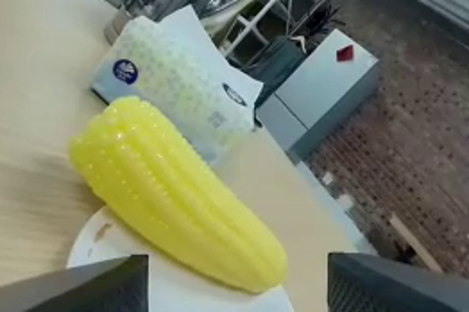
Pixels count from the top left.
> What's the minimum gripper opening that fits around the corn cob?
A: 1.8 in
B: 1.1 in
A
